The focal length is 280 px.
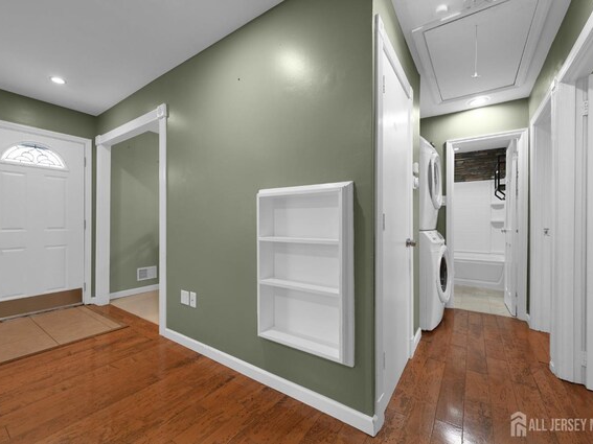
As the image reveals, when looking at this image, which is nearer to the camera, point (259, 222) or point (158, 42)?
point (259, 222)

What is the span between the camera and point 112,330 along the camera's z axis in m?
2.68

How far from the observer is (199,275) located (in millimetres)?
2288

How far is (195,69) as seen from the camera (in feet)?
7.67

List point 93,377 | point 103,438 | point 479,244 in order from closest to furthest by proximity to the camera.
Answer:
point 103,438
point 93,377
point 479,244

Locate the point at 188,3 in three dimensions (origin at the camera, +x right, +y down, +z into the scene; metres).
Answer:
(-0.71, -1.43, 1.79)

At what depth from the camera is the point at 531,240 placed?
2973 millimetres

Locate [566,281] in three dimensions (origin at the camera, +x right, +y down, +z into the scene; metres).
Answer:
(1.79, 0.40, 1.92)

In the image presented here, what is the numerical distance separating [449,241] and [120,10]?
156 inches

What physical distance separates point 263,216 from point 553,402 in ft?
6.81

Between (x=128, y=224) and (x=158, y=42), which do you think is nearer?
(x=158, y=42)

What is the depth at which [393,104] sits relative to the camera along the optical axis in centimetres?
180

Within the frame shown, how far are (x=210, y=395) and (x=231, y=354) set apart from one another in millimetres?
349

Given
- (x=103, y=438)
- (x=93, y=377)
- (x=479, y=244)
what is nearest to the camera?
(x=103, y=438)

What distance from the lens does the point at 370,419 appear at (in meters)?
1.44

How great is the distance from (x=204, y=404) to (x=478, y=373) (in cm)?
189

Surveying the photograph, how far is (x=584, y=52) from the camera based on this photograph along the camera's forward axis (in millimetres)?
1627

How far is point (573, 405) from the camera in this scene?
1684mm

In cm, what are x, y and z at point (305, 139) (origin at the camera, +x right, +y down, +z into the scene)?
(5, -50, 167)

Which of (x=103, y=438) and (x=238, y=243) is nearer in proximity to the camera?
(x=103, y=438)

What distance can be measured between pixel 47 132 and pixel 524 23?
4.70 metres

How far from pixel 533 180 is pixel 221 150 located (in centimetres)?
304

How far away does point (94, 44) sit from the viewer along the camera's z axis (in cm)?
217
